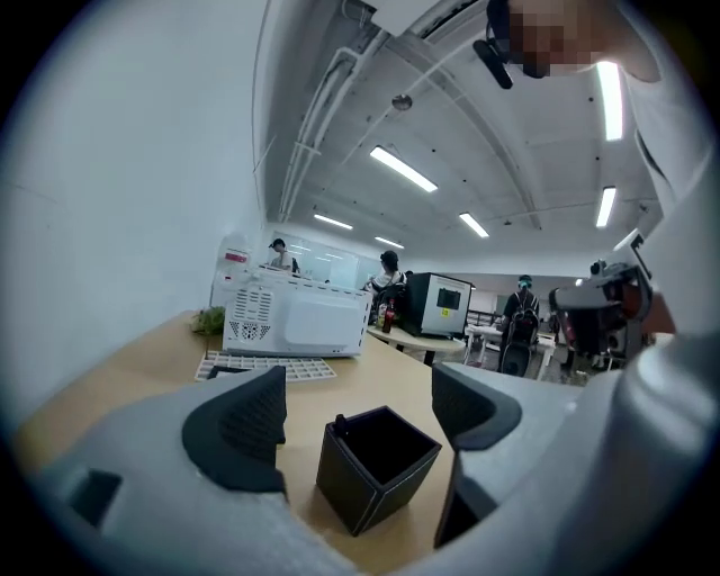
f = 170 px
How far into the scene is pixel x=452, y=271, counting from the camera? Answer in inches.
217.2
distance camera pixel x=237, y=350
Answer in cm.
40.9
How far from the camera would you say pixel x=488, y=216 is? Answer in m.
3.946
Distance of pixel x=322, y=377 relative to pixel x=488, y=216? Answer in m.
5.595
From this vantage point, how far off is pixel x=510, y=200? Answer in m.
2.988
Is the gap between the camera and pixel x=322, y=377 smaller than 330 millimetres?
no
